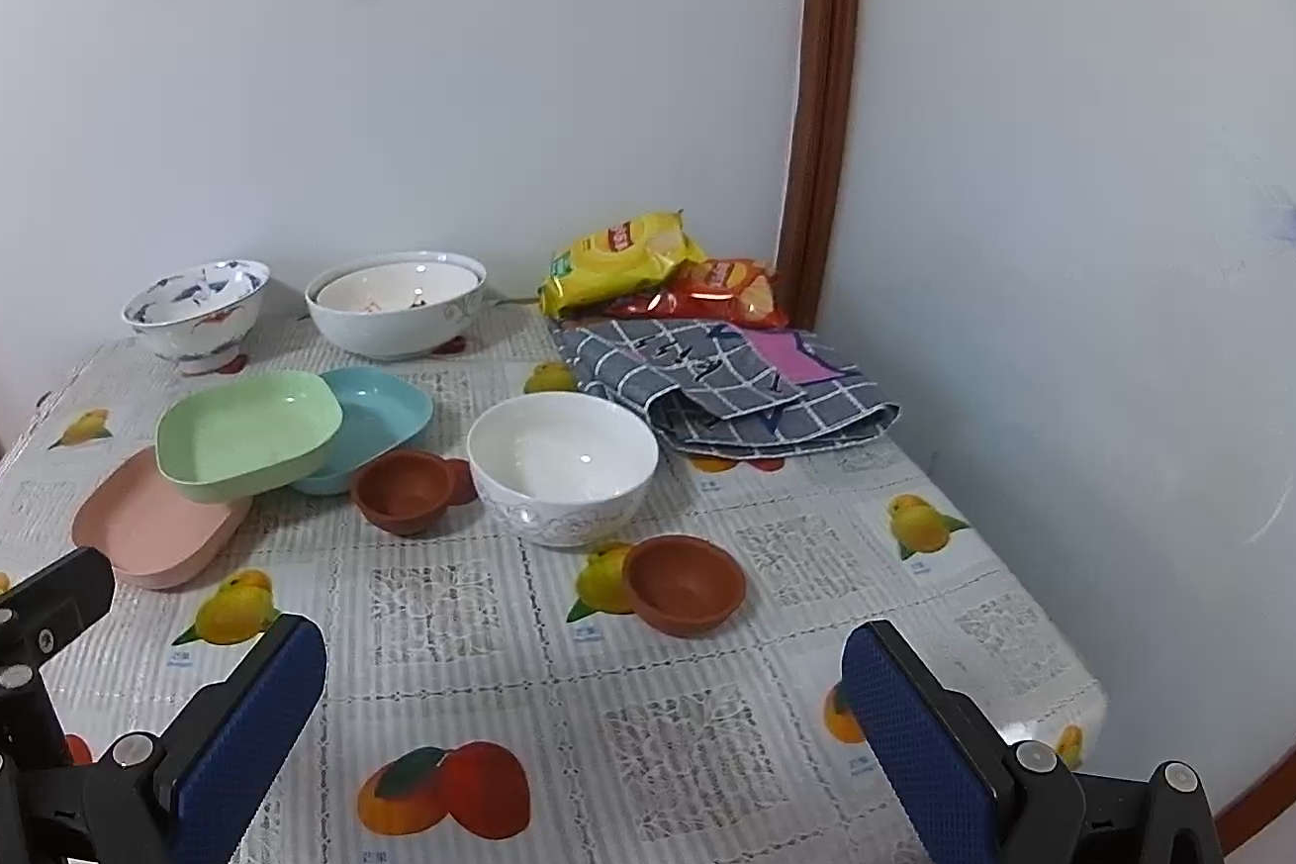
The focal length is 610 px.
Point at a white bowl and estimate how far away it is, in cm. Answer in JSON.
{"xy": [559, 463], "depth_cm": 43.1}
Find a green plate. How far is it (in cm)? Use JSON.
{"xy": [262, 432], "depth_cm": 42.1}
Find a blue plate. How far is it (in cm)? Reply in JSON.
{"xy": [383, 410], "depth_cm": 50.0}
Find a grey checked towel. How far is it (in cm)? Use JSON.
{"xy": [729, 392], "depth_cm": 51.9}
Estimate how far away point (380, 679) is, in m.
0.299
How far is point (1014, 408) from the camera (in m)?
0.489
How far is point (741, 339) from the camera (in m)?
0.565
